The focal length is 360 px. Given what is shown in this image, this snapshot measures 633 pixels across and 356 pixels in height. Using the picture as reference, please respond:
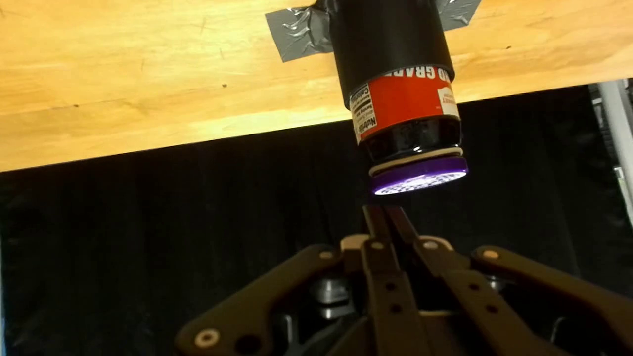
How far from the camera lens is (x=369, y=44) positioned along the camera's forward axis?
0.230 m

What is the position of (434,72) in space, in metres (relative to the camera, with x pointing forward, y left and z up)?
(0.231, -0.074, 0.069)

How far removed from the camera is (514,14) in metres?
0.325

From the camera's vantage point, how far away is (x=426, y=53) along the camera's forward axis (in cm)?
22.9

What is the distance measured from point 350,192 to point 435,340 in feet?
2.334

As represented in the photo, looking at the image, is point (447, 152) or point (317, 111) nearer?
point (447, 152)

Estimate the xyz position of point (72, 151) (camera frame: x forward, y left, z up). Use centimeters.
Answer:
(43.5, 29.3, 3.5)

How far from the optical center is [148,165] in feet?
2.592

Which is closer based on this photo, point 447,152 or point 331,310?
point 331,310

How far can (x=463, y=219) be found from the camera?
81.1 cm

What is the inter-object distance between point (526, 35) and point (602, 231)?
2.237ft

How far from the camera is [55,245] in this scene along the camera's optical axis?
75.2 centimetres

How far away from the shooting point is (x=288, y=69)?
343 mm

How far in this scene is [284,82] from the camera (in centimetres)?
36.5

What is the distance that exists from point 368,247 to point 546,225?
2.799ft

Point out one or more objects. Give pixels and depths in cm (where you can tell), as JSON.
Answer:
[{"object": "rubber band", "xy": [418, 157]}, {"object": "cup", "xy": [411, 98], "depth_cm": 22.3}]

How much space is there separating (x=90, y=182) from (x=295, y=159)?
0.442 meters

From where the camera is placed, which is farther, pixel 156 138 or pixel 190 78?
pixel 156 138
